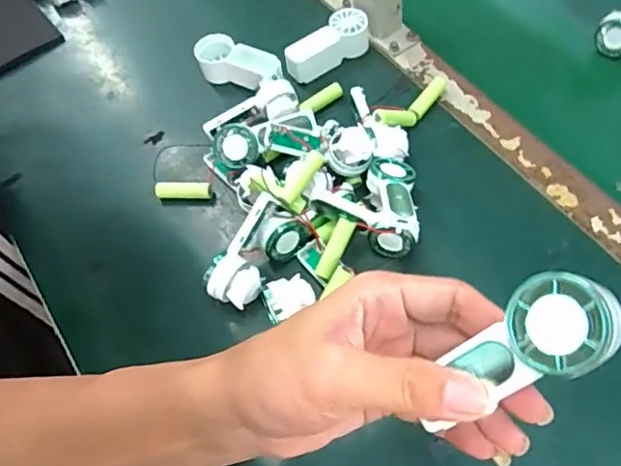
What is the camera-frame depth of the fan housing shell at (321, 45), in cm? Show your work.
Opposite edges: (286, 66), (368, 24)
Real span across the line of sight ≈ 9.5 cm
Span in pixels = √((368 - 286)² + (66 - 24)²) = 92 px
Focal length ≈ 580 px
Distance = focal length × real span / span in pixels = 580 × 9.5 / 92 = 59.9 cm
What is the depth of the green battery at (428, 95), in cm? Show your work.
Opposite edges: (446, 77), (414, 114)
Real span across the line of sight ≈ 4.8 cm
Span in pixels = √((446 - 414)² + (114 - 77)²) = 49 px
Distance = focal length × real span / span in pixels = 580 × 4.8 / 49 = 56.8 cm
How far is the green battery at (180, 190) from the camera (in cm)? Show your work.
Opposite edges: (154, 192), (213, 192)
Real span across the line of sight ≈ 5.4 cm
Span in pixels = 213 - 154 = 59 px
Distance = focal length × real span / span in pixels = 580 × 5.4 / 59 = 53.1 cm
